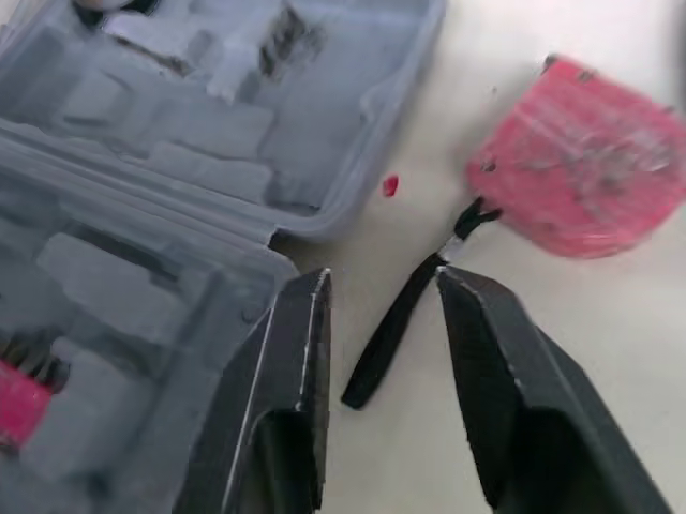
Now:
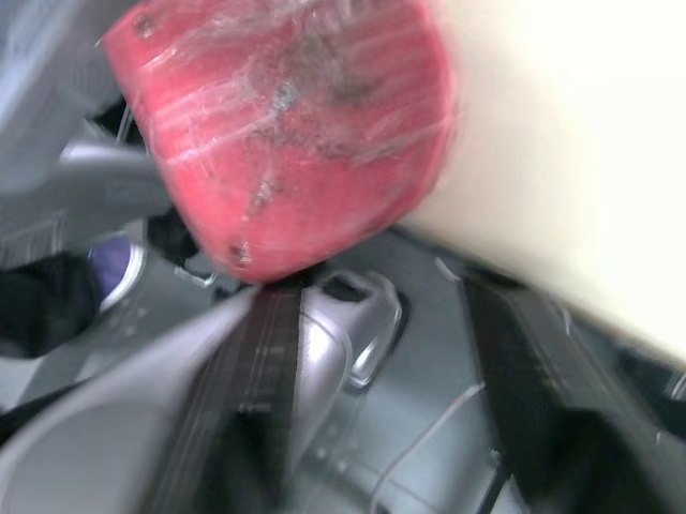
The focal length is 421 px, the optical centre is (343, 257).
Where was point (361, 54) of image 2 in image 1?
out of view
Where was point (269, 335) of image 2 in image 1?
moved
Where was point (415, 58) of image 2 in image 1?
out of view
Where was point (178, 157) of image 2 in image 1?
moved
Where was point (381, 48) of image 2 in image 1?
out of view
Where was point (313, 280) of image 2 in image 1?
on the gripper
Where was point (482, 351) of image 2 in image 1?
on the gripper
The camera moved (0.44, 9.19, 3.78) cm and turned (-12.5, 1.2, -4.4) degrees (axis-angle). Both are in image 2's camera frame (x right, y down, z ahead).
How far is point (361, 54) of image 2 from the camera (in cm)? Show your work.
Match in image 1: out of view, so can't triangulate
Depth by eye ≈ 6.3 cm
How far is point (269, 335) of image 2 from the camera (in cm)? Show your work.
Match in image 1: it moved, so can't triangulate
Depth by eye ≈ 7.0 cm
